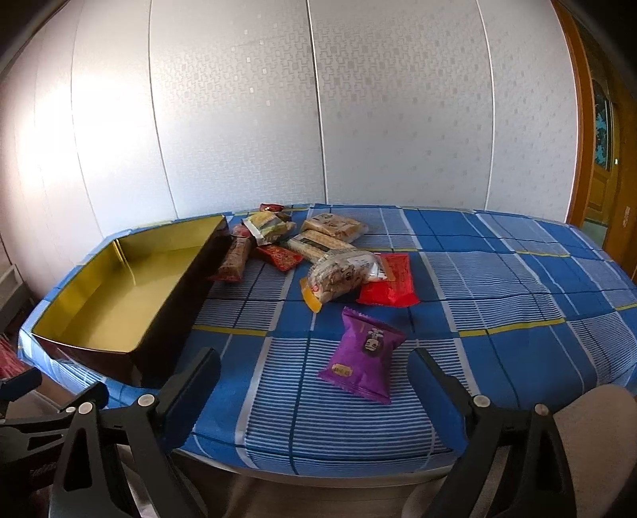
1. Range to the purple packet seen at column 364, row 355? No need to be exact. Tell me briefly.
Roughly 166mm from the viewpoint.
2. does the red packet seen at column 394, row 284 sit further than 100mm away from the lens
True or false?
true
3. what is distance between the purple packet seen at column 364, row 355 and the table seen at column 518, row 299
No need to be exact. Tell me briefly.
About 219mm.
